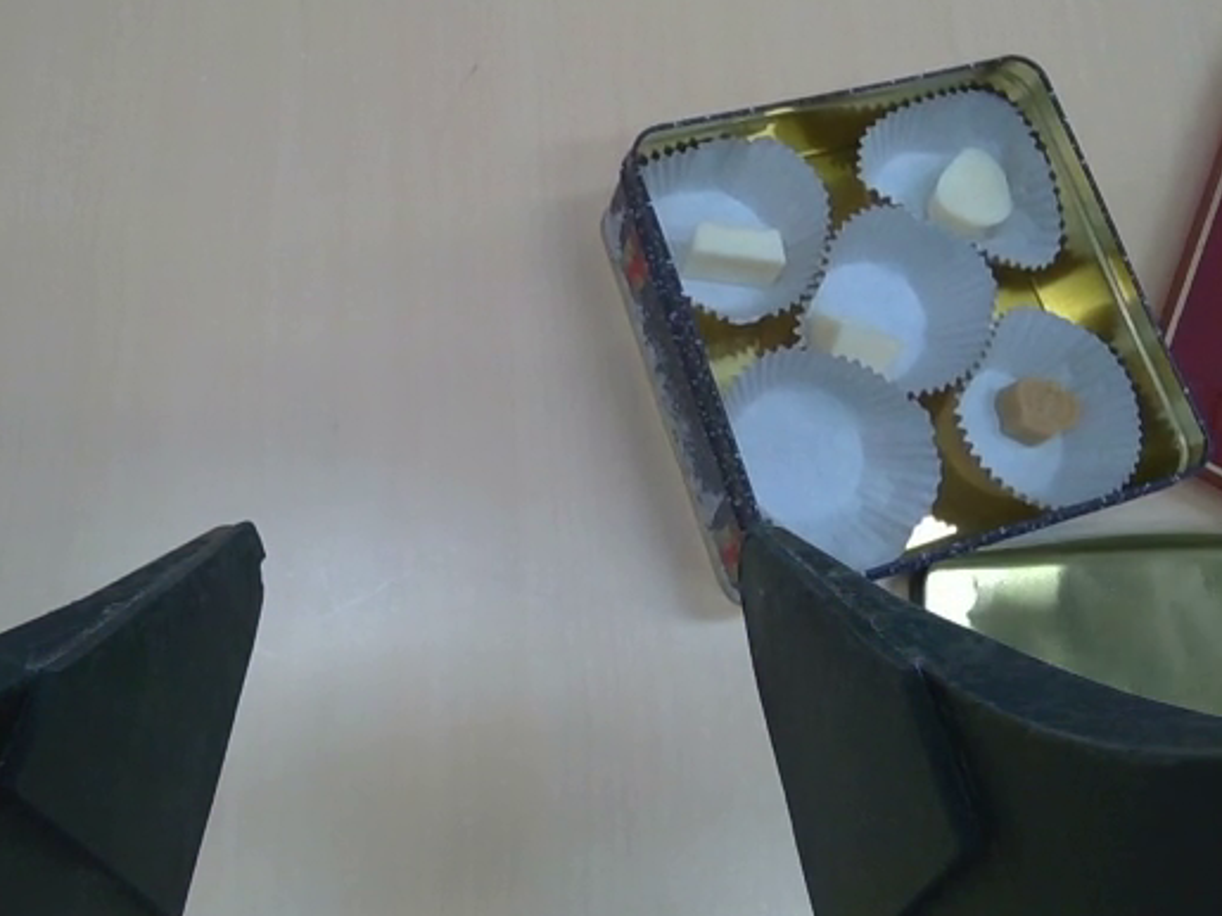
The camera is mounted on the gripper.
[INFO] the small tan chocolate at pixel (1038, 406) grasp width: 2.8 cm.
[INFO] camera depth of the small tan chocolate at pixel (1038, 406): 35.2 cm.
